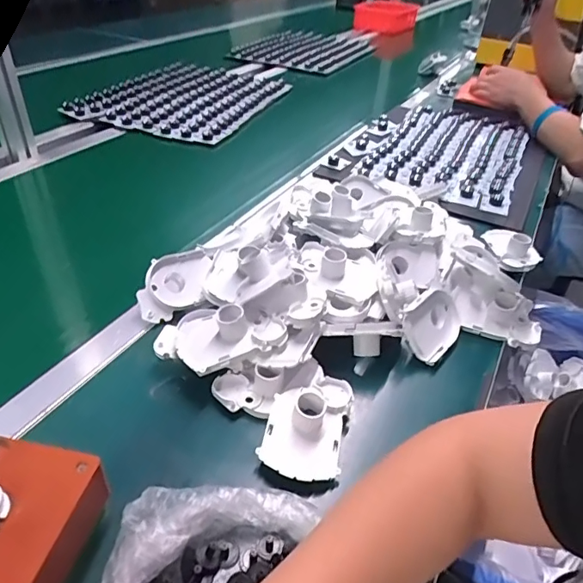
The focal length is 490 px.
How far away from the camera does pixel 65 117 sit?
96.7 centimetres

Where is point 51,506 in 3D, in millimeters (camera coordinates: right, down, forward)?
(-152, 135, 306)

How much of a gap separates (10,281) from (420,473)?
939mm

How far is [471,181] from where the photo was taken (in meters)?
0.83

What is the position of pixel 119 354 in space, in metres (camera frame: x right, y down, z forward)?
(-0.172, 0.063, 0.487)

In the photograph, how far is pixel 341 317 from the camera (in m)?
0.51

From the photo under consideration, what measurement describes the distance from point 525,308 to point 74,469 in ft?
1.57

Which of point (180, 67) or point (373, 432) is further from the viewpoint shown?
point (180, 67)

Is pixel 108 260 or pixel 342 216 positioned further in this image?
pixel 108 260

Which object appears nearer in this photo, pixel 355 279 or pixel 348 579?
pixel 348 579

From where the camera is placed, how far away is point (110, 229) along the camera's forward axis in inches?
39.43

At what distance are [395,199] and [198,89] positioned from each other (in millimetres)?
638

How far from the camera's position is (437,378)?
512 millimetres

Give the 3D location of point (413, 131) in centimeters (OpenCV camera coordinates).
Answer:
(25.0, -32.7, 99.6)

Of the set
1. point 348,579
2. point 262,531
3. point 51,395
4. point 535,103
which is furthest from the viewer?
point 535,103

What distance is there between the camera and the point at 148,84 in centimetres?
109.9

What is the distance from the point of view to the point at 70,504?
1.013 ft

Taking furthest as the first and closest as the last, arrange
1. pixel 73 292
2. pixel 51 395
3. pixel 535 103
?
pixel 535 103 > pixel 73 292 > pixel 51 395

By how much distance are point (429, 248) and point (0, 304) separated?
0.85 m

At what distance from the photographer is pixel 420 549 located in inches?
11.35

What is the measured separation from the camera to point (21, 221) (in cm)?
91.4

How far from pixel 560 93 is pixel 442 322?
100.4 centimetres

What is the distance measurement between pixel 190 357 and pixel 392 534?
23.8 centimetres
